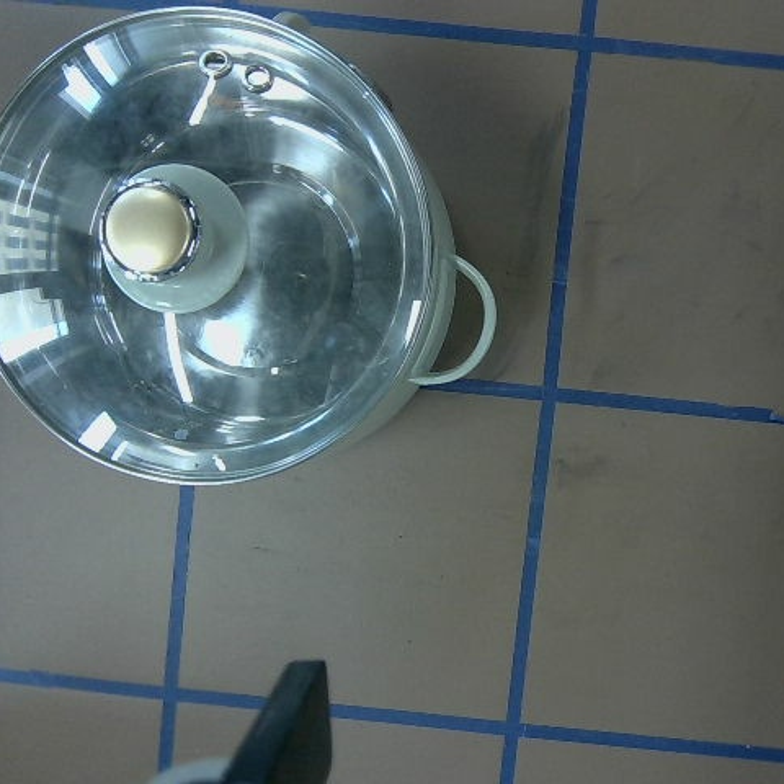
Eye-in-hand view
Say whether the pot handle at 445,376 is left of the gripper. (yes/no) yes
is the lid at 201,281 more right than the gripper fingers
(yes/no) no
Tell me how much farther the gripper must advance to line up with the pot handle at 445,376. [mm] 312mm
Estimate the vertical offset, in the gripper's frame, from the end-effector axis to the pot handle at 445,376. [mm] up by 39mm
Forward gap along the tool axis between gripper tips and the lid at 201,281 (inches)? 7.5in
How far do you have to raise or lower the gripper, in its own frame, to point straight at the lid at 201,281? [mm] up by 91mm
